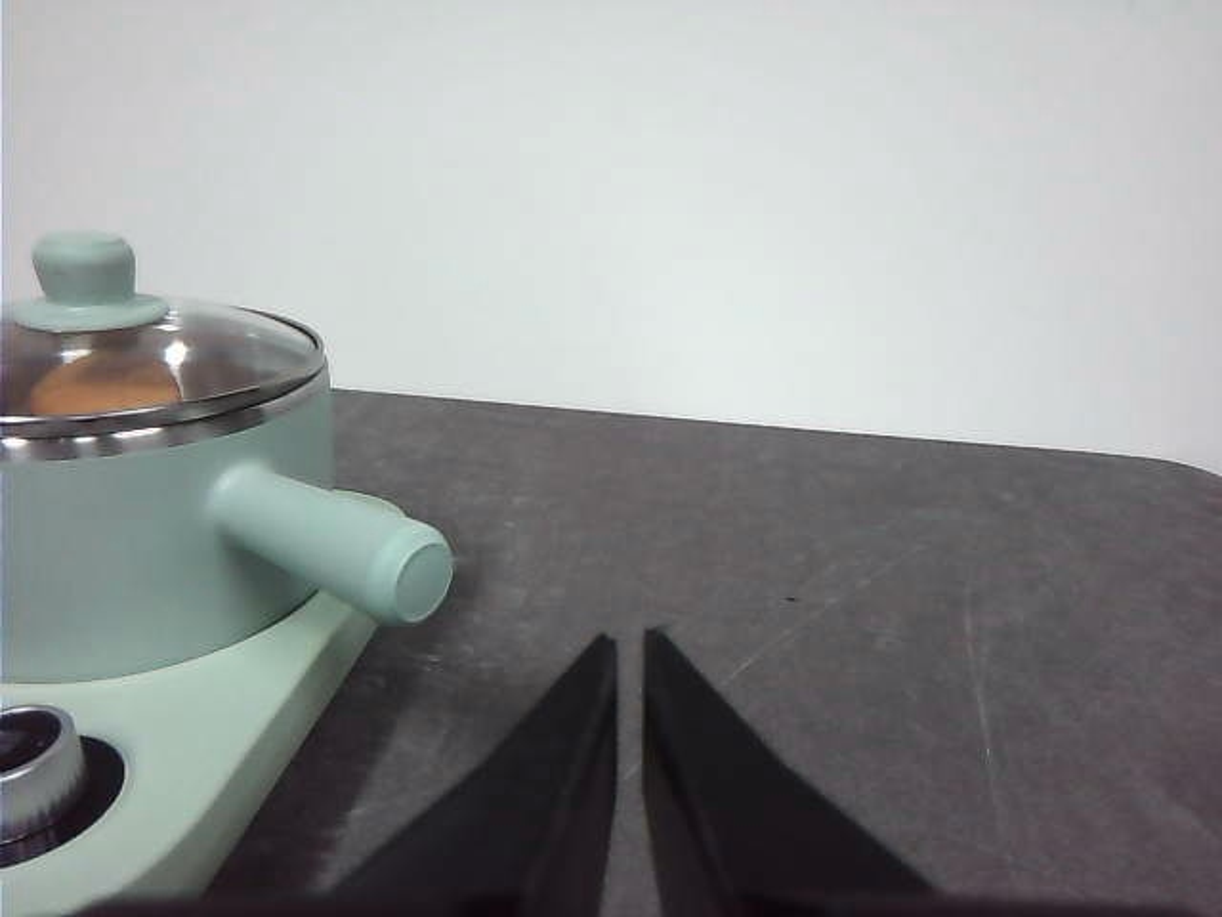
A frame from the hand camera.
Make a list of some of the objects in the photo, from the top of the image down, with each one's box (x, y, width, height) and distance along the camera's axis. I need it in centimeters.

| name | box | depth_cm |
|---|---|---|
| green cooking pot | [0, 233, 453, 449] | 27.8 |
| brown egg | [31, 352, 150, 63] | 27.6 |

